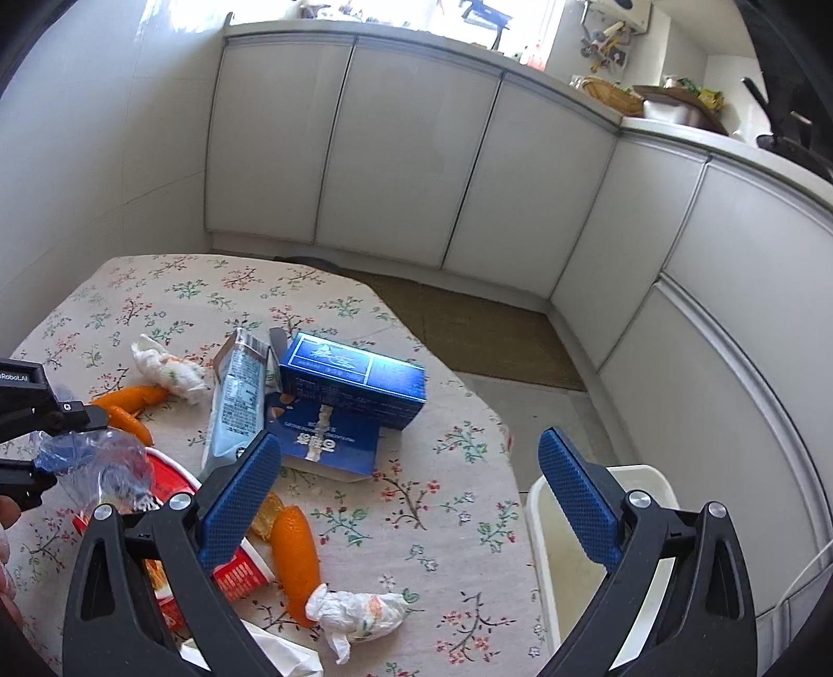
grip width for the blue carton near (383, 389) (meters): 0.048
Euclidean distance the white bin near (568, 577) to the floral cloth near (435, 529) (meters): 0.285
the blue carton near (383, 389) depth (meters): 0.227
